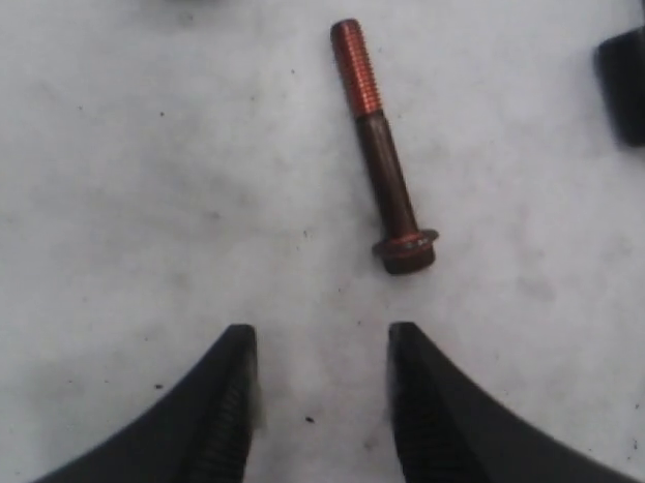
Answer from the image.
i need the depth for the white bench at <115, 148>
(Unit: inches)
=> 5.7 in.
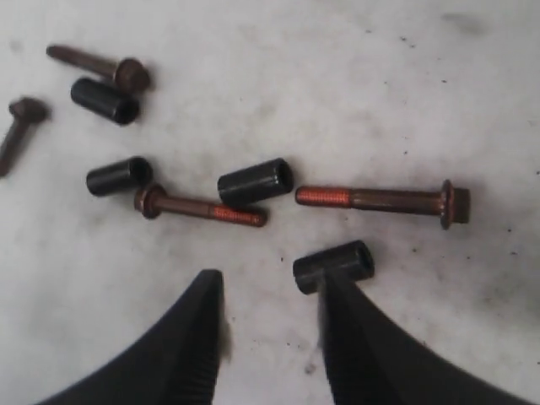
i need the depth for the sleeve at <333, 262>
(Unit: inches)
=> 7.5 in.
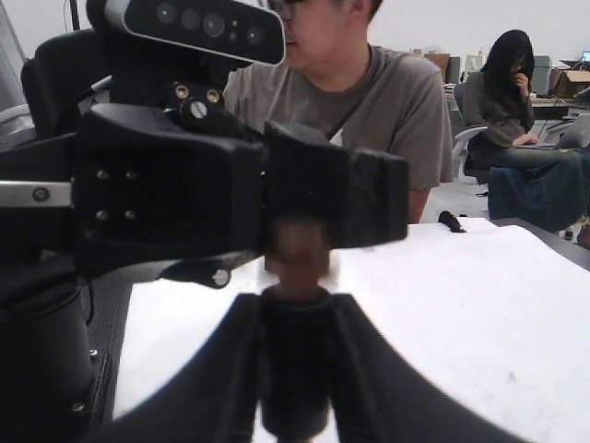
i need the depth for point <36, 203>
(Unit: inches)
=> 5.8 in.
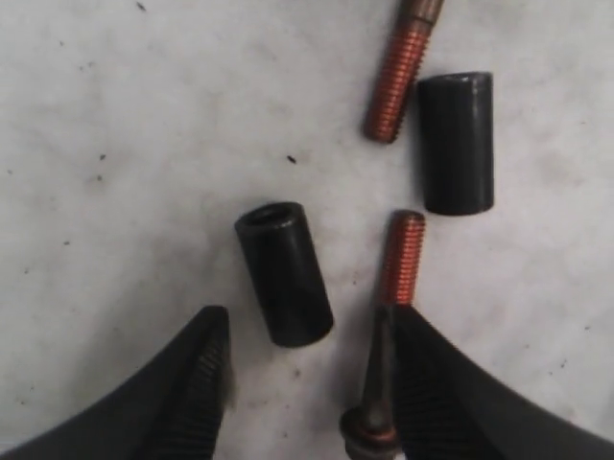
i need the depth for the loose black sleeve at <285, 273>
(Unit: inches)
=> 4.7 in.
